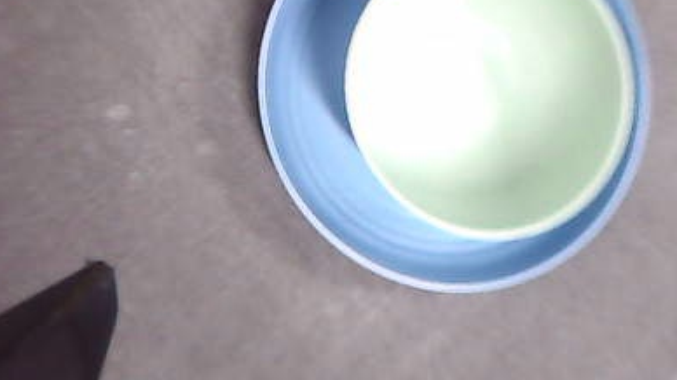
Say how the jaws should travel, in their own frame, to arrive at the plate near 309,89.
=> 52 millimetres to the left / 65 millimetres down / 258 millimetres forward.
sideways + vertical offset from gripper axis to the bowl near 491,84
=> 40 millimetres to the right / 71 millimetres down.
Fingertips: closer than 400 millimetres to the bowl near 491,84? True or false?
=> True.
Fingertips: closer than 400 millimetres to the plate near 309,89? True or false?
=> True.
